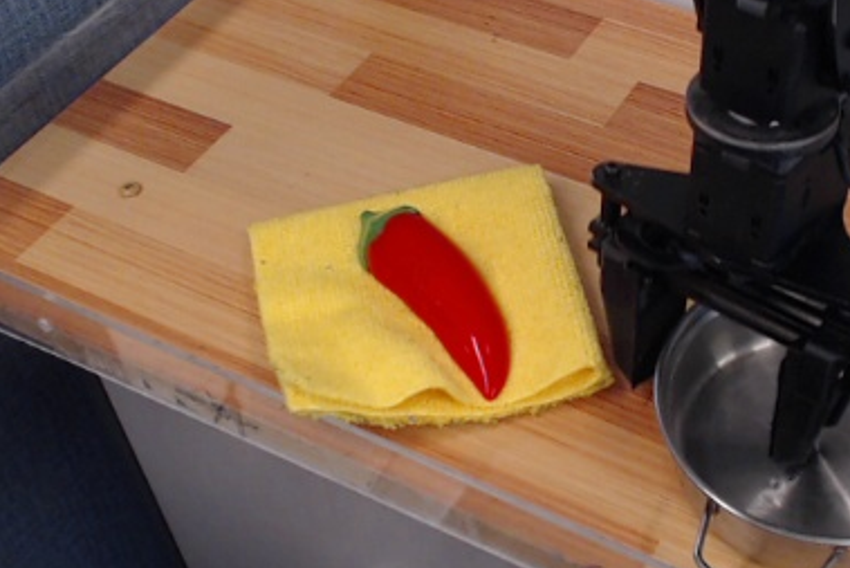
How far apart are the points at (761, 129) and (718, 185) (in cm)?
2.6
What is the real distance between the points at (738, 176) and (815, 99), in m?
0.028
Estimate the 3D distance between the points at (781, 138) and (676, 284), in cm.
7.7
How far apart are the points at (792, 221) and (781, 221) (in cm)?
0.8
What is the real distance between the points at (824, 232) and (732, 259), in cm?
3.0
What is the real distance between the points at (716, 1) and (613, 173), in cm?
8.3
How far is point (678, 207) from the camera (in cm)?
38.7
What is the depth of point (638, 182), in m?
0.396
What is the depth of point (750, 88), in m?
0.338
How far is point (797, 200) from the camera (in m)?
0.362
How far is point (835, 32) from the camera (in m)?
0.319
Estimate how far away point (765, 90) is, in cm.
33.5
